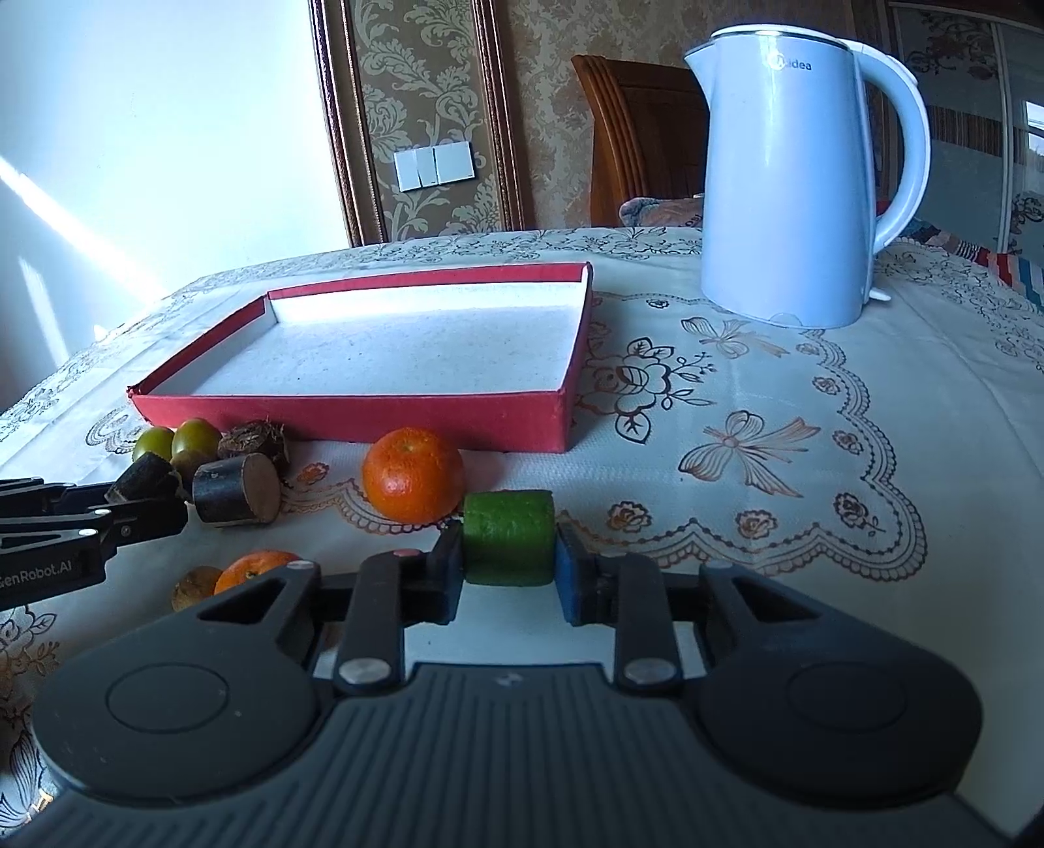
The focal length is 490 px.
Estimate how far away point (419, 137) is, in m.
0.913
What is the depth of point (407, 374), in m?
0.307
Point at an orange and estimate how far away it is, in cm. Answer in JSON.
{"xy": [413, 471], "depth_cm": 18.6}
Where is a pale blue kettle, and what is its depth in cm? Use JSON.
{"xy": [798, 162], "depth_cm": 26.4}
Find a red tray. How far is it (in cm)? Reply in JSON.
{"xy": [364, 417], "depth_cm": 23.5}
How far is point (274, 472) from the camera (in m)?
0.219
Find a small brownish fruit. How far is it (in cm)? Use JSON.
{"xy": [196, 586], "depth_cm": 15.6}
